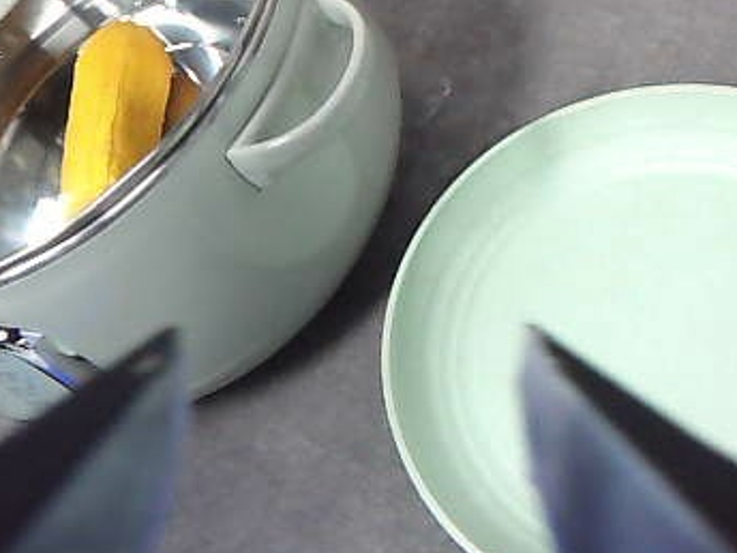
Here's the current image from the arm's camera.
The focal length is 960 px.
Which way does the plate near (718,243) travel if it's shoved inward, toward the photo's middle, left or right?
Left
If the yellow corn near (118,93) stays put and the handle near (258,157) is nudged so they touch, which way is the handle nudged, left or right, as the camera sees it?
Left
Pulling the yellow corn toward the side edge of the photo it's farthest from: right or left?
Right
